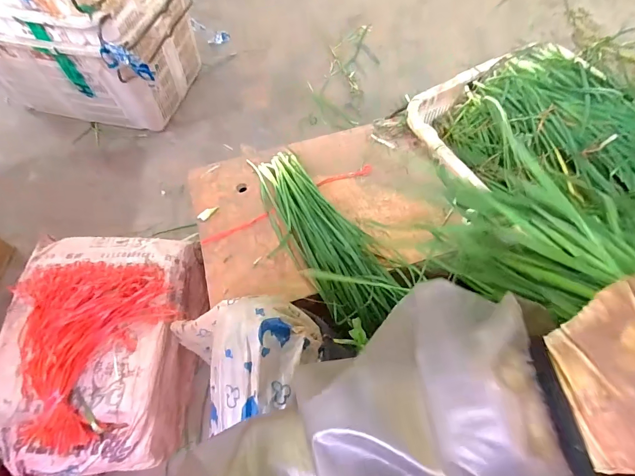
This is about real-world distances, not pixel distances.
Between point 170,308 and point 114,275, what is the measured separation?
0.14 m

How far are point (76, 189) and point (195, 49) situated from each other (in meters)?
0.66

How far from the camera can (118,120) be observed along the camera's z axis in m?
1.27

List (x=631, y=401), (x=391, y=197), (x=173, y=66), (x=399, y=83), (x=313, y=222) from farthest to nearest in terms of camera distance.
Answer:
(x=399, y=83)
(x=173, y=66)
(x=391, y=197)
(x=313, y=222)
(x=631, y=401)

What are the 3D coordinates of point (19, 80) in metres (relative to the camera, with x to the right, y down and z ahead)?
(-1.001, -0.531, 1.234)

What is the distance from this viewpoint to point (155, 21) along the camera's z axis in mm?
1085

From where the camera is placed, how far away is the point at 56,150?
52.02 inches

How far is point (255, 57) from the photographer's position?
1461 mm

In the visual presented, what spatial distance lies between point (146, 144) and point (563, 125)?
47.45 inches

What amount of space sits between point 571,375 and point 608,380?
0.01m

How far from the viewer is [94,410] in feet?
2.37

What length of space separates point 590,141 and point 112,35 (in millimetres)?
1140

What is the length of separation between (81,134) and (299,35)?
3.147 feet

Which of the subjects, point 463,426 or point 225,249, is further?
point 225,249

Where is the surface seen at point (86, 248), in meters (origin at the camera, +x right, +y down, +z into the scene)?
(-0.559, 0.025, 0.887)

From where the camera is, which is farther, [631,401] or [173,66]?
[173,66]

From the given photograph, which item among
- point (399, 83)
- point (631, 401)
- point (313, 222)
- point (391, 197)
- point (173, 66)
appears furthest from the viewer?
point (399, 83)

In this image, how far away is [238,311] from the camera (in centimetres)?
48.8

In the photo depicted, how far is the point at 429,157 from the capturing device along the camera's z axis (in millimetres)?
816

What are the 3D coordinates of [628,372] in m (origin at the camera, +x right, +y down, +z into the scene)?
(0.130, 0.056, 0.150)

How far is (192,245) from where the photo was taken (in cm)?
89.1

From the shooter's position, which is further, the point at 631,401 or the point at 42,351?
the point at 42,351

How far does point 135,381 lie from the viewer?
720mm
